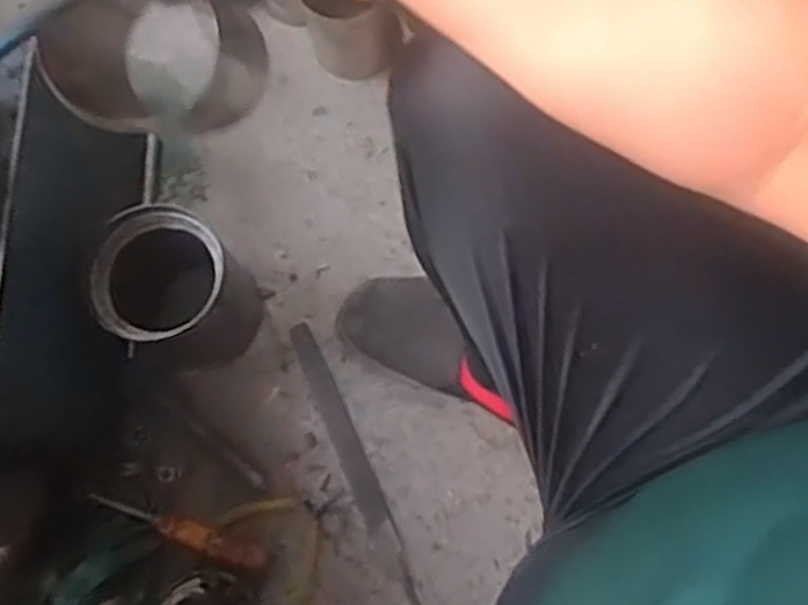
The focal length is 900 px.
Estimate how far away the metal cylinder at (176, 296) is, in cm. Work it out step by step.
Opposite edges: (100, 244), (257, 334)
True size parallel to the image plane ≈ 17.0 cm
Size in pixels = √((257 - 100)² + (334 - 244)²) = 181 px
Depth = focal length · true size / size in pixels = 900 · 17.0 / 181 = 84.5 cm
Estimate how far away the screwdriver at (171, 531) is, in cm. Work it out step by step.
Opposite edges: (89, 498), (268, 564)
True size parallel to the image plane ≈ 17.8 cm
Size in pixels = √((268 - 89)² + (564 - 498)²) = 191 px
Depth = focal length · true size / size in pixels = 900 · 17.8 / 191 = 83.9 cm
